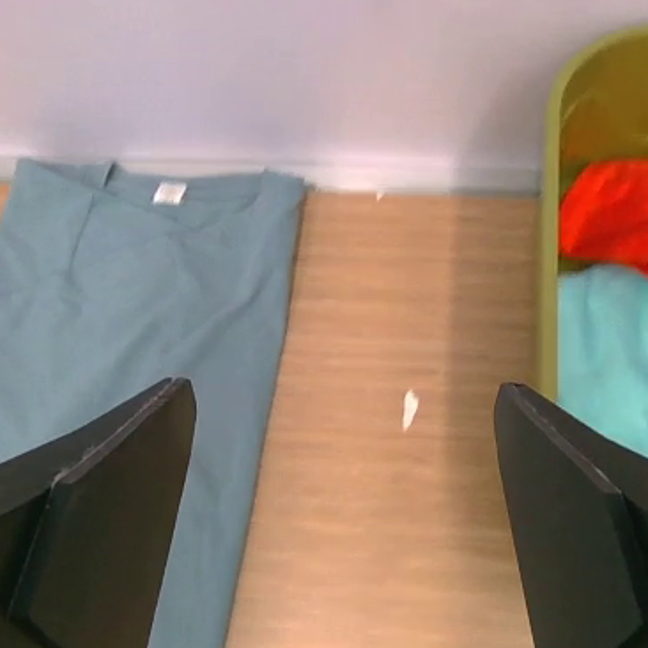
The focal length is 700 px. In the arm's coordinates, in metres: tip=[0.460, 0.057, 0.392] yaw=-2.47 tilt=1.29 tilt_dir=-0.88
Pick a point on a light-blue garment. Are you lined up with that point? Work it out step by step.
Light-blue garment: pixel (634, 358)
Going straight down, the gripper lands at: (387, 551)
Offset right in the picture ≈ 0.176 m
Offset up in the picture ≈ 0.122 m
Picture right, in the arm's axes = (cos(yaw), sin(yaw)) = (cos(-2.47), sin(-2.47)) = (-0.783, -0.622)
Picture up, in the arm's axes = (-sin(yaw), cos(yaw)) = (0.622, -0.783)
Move = offset right × picture right + offset up × picture up = 0.176 × (-0.783, -0.622) + 0.122 × (0.622, -0.783) = (-0.062, -0.205) m
Goal = tip + move = (0.460, 0.057) + (-0.062, -0.205) = (0.398, -0.148) m
Distance to move = √((-0.062)² + (-0.205)²) = 0.214 m
Lined up (within 0.02 m)? 0.214 ≥ 0.02, so no
